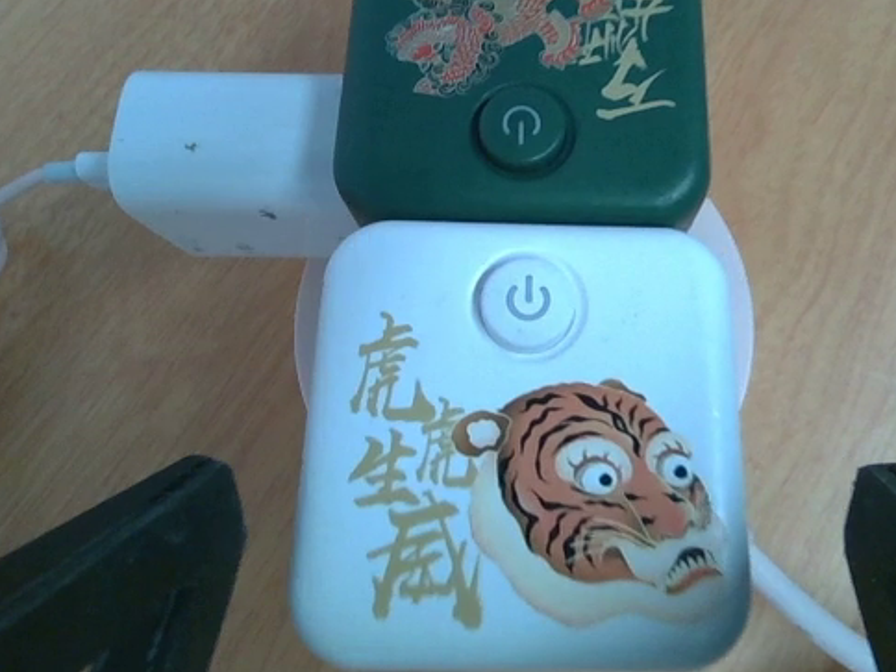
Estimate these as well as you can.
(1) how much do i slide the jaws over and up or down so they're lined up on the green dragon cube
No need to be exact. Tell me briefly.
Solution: 3 millimeters left and 49 millimeters up, roughly.
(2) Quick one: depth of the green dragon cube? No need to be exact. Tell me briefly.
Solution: About 109 millimeters.
